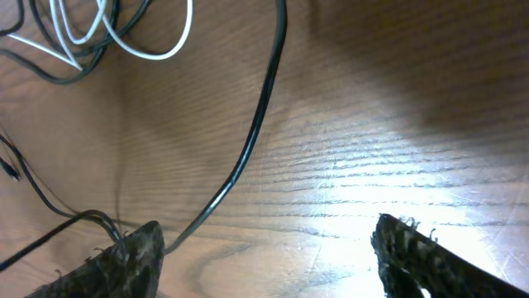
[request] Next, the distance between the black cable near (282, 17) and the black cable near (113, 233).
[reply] 27.9 cm
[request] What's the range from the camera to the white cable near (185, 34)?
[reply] 17.1 cm
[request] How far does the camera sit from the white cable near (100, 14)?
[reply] 19.9 cm
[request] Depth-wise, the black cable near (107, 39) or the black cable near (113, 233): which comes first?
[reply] the black cable near (107, 39)
